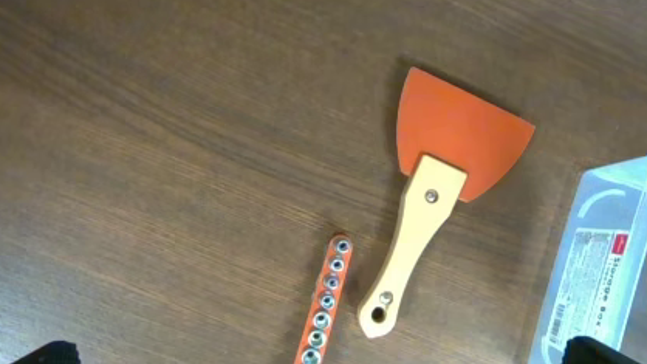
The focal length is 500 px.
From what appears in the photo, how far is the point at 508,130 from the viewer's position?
0.354m

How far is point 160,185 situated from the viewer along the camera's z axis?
1.143 ft

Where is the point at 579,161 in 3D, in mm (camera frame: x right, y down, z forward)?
(190, -15, 371)

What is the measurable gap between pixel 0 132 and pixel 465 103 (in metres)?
0.321

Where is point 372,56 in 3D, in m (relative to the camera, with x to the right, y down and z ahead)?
(0.035, -0.090, 0.364)

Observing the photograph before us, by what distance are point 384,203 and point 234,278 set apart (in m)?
0.117

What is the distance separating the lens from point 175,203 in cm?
34.8

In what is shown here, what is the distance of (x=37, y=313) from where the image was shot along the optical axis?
33.9 cm

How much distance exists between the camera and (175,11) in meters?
0.356

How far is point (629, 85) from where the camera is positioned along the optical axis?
377mm

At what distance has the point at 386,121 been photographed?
1.187ft

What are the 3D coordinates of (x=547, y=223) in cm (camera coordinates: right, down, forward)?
(16.4, 3.1, 36.6)

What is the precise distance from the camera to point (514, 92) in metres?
0.370

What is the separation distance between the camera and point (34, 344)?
338 mm

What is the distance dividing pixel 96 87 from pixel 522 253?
324mm

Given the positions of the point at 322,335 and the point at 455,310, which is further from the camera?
the point at 455,310

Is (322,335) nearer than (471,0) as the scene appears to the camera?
Yes

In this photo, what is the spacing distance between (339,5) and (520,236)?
0.698 feet

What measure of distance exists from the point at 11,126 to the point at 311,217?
216 mm

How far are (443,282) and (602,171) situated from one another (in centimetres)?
13.1
